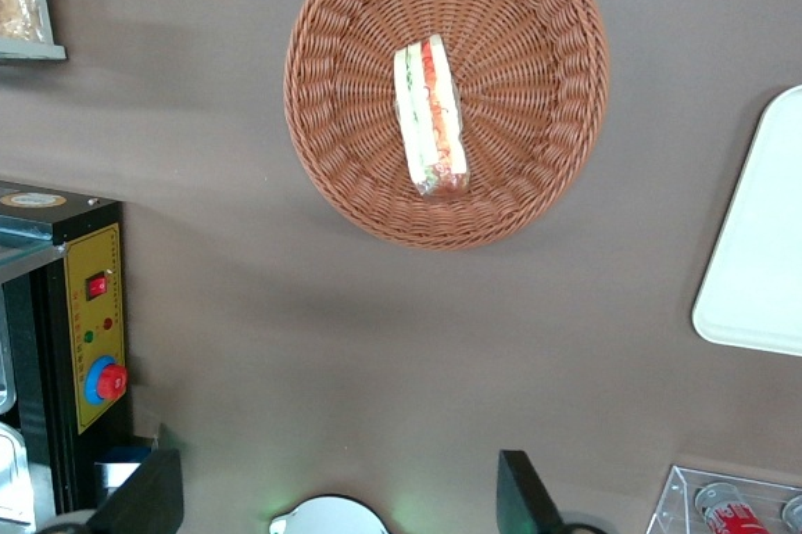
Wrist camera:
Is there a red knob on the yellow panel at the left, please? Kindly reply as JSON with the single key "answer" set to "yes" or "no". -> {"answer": "yes"}
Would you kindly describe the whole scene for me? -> A round woven basket holding a wrapped sandwich sits on a grey surface, with part of a white tray to its right. On the left is a black machine with a yellow control panel, and a clear container holding cans is at the bottom right. Two dark gripper fingers reach in from the bottom edge.
Is it a move to the right to line the TCP up with the basket near (339, 153)? -> nope
From this vantage point, how far off is the basket near (339, 153) (cm)? -> 55 centimetres
From the wrist camera's point of view, how high or low is the basket near (339, 153) relative to the gripper's aim (cm)? -> 12 centimetres up
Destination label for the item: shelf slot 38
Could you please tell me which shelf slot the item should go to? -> Shelf slot 38
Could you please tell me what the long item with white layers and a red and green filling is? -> A wrapped sandwich
